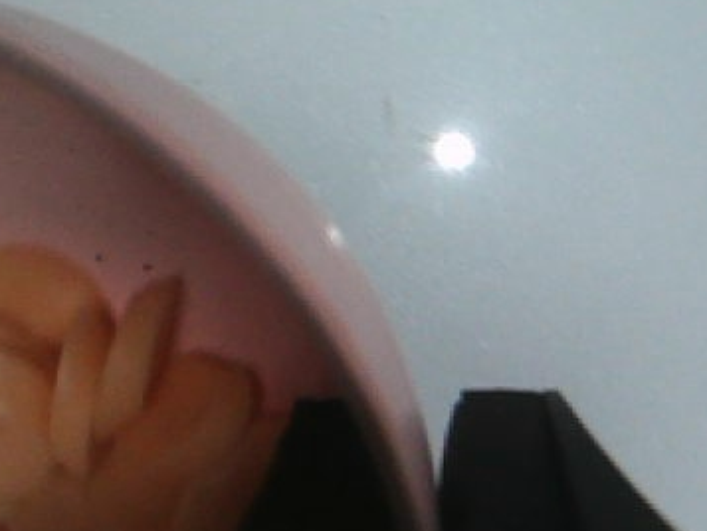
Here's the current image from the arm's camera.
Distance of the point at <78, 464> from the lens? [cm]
15.2 cm
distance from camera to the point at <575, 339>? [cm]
32.4 cm
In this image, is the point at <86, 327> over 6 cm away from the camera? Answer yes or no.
yes
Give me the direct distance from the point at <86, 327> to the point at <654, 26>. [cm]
28.8 cm
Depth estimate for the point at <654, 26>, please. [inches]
14.5 in
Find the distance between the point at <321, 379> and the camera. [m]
0.149 m
